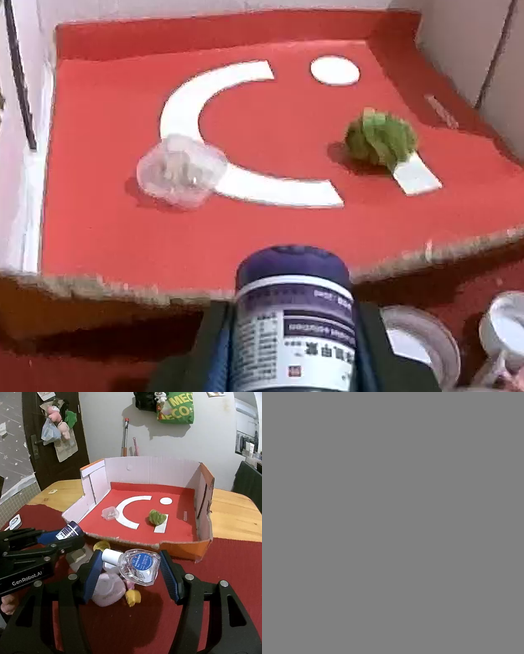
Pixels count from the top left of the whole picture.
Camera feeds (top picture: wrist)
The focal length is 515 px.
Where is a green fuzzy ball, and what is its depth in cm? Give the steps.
Position in the image: (381, 135)
Edges: (347, 130), (416, 152)
Span in the image = sqrt((416 - 347)^2 + (152 - 130)^2) = 72 px
Real span ≈ 3.7 cm
Distance = focal length * real span / span in the image = 515 * 3.7 / 72 = 26.5 cm
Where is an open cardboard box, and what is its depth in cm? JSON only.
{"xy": [90, 294], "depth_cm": 13.9}
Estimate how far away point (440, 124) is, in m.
0.30
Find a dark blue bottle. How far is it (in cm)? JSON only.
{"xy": [294, 353], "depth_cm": 9.5}
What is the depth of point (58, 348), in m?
0.17
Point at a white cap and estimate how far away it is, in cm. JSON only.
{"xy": [517, 328], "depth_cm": 19.4}
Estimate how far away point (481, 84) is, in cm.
31.5
